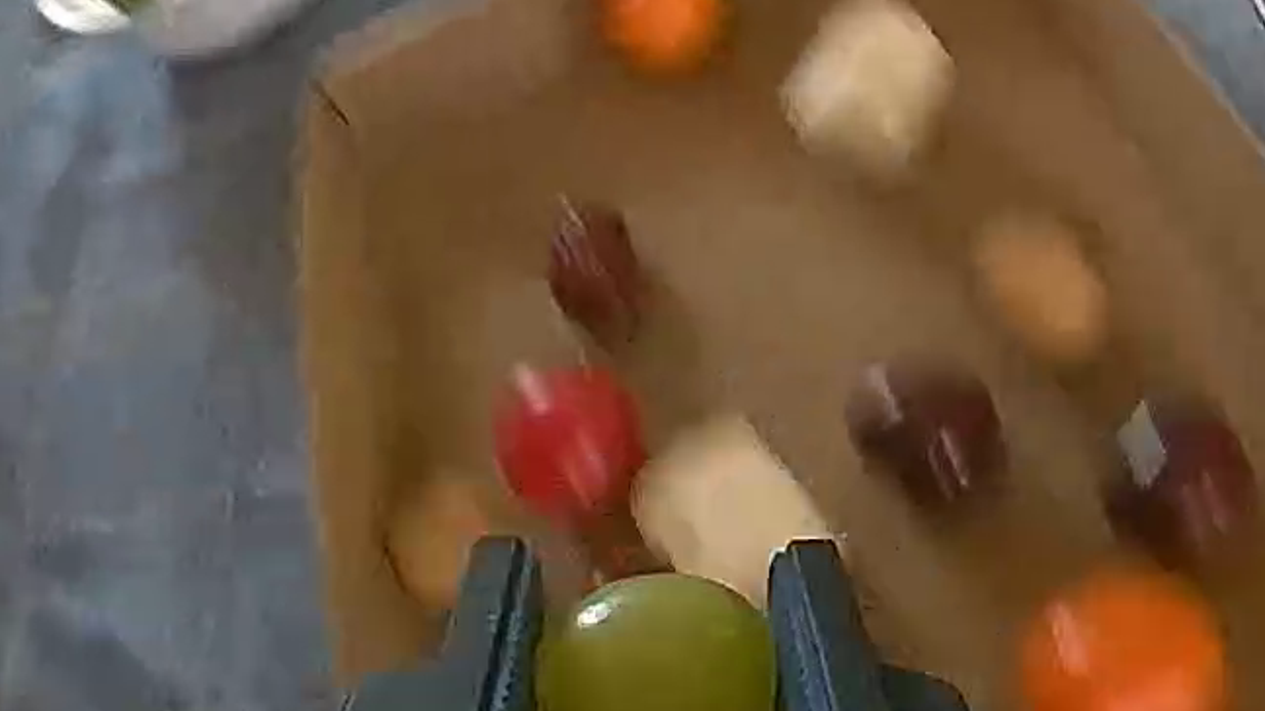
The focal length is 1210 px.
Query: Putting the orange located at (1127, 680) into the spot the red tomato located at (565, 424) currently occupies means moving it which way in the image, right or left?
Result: left
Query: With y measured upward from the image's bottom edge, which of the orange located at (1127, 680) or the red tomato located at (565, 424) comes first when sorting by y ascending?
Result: the orange
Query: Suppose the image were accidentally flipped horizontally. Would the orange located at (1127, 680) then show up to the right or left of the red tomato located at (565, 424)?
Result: left
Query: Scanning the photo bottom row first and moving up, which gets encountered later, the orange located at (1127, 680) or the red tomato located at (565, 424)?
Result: the red tomato
